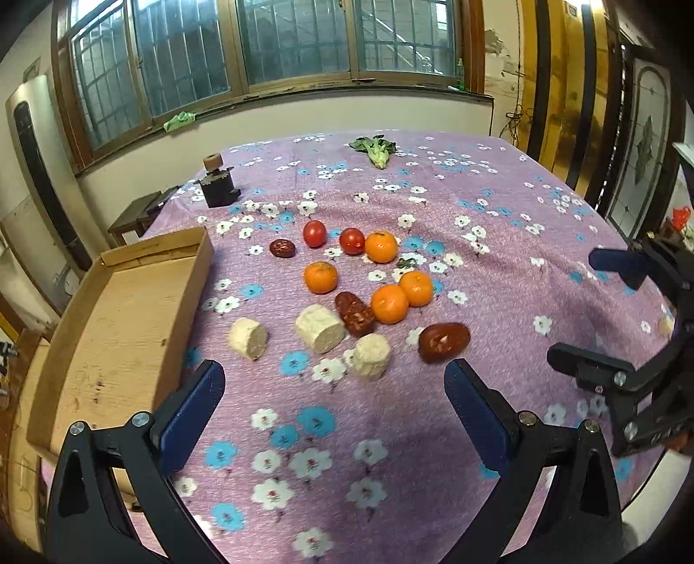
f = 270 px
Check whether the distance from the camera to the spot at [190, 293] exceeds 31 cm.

no

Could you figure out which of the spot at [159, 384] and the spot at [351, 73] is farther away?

The farther one is the spot at [351, 73].

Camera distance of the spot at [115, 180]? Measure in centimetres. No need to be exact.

The camera is 126 cm from the spot at [115, 180].

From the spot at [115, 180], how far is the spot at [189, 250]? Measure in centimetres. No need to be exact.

174 cm or so.

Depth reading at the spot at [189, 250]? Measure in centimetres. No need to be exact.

About 32 cm.

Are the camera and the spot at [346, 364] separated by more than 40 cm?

no

